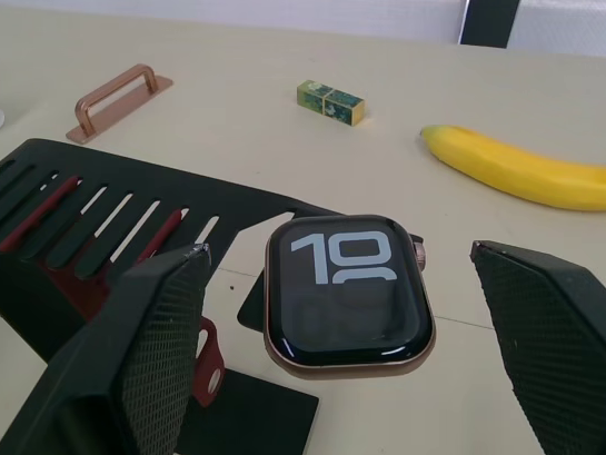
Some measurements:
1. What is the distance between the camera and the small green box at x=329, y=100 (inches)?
17.3 inches
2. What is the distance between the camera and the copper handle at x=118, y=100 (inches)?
18.8 inches
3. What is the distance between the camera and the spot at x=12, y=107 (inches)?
19.1 inches
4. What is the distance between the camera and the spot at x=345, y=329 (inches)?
3.7 inches
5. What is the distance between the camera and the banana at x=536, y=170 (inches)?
13.4 inches
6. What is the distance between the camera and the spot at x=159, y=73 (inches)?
20.8 inches
